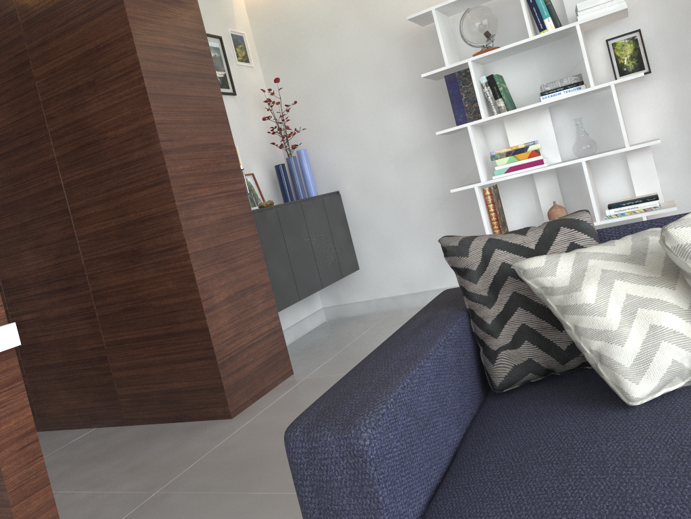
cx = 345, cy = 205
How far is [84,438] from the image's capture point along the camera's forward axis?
304cm

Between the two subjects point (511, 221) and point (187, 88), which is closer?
point (187, 88)

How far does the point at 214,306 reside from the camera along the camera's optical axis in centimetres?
280

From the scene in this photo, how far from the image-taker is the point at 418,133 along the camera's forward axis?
3.97 m

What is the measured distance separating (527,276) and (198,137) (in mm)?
2022

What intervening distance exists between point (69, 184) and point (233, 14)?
188 centimetres

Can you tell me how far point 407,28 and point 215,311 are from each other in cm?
224

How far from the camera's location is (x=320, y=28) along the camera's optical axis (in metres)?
4.19

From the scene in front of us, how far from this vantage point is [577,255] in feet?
4.52

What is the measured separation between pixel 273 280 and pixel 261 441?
1087 millimetres

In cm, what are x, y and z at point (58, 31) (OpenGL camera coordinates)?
(-141, 86, -292)

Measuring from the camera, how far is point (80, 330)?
312cm

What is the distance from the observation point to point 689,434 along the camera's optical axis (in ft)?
3.31

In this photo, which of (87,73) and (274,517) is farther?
(87,73)

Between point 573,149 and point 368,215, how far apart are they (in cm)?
146

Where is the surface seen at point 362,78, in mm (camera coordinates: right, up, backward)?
(114, 875, -4097)

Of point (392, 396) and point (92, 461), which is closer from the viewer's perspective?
point (392, 396)

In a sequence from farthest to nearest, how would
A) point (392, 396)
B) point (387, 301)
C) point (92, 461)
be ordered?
1. point (387, 301)
2. point (92, 461)
3. point (392, 396)

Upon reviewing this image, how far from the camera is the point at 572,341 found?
141cm

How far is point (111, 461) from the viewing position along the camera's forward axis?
2.59 meters

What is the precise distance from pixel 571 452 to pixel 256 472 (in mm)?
1363

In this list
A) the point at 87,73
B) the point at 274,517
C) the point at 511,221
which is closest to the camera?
the point at 274,517

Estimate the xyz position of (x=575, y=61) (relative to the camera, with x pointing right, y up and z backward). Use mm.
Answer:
(1351, 845, -3494)
